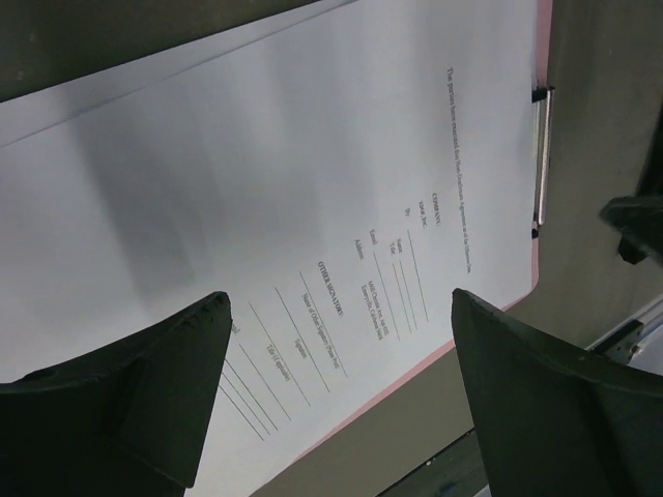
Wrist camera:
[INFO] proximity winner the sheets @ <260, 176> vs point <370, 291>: sheets @ <260, 176>
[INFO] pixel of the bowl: not in this picture
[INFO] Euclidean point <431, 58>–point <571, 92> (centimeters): 11.7
